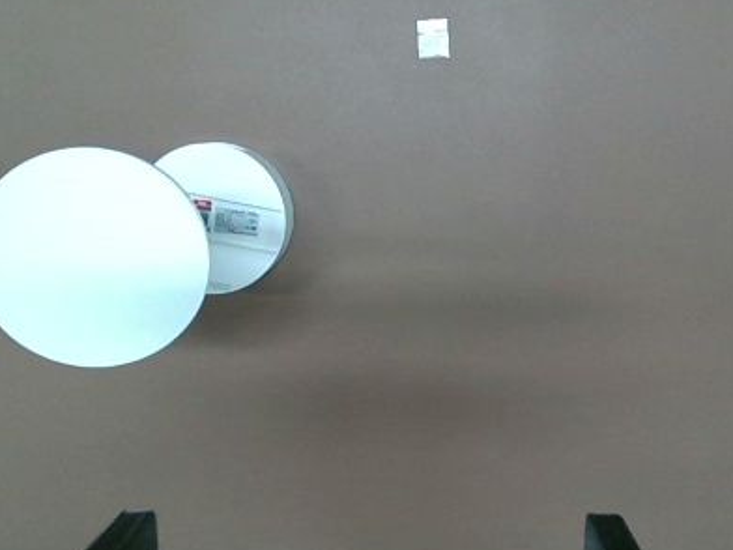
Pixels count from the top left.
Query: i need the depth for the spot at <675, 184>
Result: It's 57.4cm away.
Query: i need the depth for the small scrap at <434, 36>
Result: It's 56.3cm away.
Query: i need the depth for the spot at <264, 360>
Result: It's 62.0cm away.
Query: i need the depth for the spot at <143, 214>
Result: It's 38.2cm away.
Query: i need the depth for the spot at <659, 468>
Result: It's 61.9cm away.
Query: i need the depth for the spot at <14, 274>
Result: It's 38.3cm away.
